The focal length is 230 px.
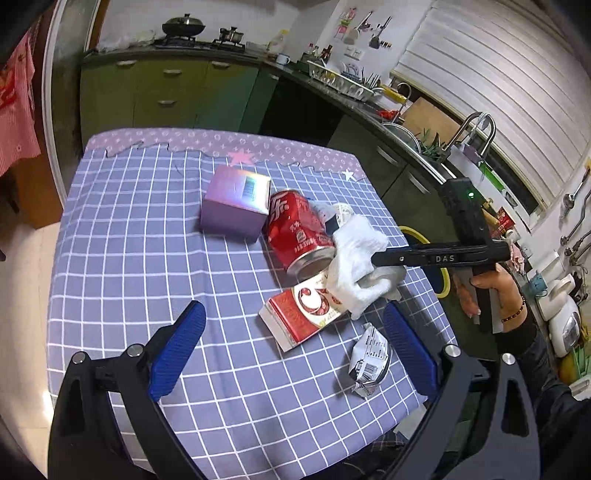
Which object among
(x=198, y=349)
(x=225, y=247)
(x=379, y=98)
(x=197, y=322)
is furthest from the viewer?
(x=379, y=98)

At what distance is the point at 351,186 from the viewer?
0.51 metres

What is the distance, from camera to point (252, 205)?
25.9 cm

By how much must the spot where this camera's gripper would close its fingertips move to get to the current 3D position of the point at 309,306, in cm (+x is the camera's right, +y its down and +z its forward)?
(1.6, 3.0, 9.1)

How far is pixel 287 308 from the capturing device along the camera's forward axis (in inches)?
8.27

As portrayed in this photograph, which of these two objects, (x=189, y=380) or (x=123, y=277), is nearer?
(x=189, y=380)

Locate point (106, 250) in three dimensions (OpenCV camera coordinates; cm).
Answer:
(-21.6, 1.0, 19.7)

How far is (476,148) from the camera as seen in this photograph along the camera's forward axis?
0.95m

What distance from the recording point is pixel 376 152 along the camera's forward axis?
884 millimetres

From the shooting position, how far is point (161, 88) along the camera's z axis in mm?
1019

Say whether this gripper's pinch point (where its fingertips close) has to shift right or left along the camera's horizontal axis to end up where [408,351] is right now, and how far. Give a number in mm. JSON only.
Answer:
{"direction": "right", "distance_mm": 49}

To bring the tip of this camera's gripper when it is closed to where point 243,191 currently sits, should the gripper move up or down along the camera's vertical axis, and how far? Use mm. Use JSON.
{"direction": "up", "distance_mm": 97}

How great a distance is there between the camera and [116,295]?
17.6cm

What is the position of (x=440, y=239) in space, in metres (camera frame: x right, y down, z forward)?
(0.573, -0.011, 0.757)

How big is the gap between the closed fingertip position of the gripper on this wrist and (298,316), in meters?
0.09

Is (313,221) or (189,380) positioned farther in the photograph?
(313,221)

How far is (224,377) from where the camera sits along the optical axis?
0.581 ft

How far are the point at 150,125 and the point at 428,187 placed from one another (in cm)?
166.7

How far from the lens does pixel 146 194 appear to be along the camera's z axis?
0.27 m

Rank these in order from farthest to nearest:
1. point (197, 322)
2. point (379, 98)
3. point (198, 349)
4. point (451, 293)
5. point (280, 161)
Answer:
1. point (379, 98)
2. point (451, 293)
3. point (280, 161)
4. point (198, 349)
5. point (197, 322)

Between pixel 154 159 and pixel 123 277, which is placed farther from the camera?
pixel 154 159

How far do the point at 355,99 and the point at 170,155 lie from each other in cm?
135.6

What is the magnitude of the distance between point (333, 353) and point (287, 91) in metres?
1.41

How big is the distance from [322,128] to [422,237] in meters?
0.78

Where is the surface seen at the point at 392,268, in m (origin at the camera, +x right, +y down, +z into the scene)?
(0.126, 0.034, 0.268)

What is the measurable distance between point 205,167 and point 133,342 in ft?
0.96

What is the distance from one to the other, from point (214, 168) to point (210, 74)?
132.7cm
